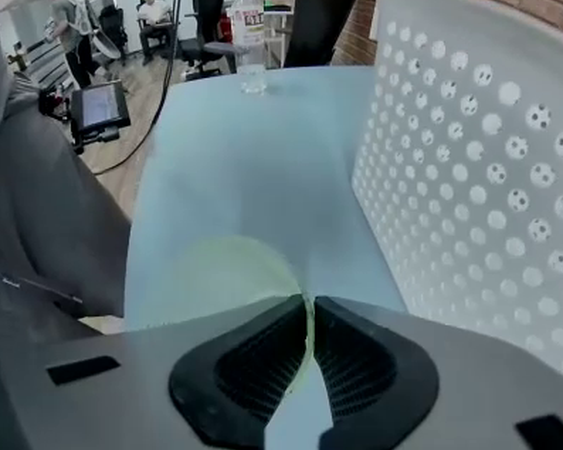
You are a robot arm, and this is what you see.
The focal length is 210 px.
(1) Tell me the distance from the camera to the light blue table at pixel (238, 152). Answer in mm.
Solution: 310 millimeters.
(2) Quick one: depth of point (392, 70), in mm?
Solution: 123 millimeters.
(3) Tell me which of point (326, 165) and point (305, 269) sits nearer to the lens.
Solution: Point (305, 269).
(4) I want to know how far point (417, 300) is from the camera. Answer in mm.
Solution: 168 millimeters.
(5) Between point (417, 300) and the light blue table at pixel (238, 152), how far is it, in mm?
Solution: 293 millimeters.
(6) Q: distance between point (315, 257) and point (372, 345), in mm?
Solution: 154 millimeters.
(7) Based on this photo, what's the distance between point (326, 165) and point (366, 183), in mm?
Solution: 88 millimeters.
